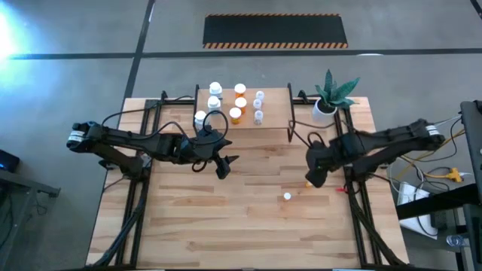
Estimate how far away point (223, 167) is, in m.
0.730
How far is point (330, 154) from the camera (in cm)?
68.6
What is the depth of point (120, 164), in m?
0.850
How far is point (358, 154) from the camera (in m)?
0.647
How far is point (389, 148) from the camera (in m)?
0.819
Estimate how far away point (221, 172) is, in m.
0.734
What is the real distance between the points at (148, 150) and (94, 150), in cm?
20.5
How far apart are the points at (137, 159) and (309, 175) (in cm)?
63.2
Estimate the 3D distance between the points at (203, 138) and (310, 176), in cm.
37.2
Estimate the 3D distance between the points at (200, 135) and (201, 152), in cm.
18.8
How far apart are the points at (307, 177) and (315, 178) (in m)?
0.026
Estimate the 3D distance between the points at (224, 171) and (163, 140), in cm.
19.9
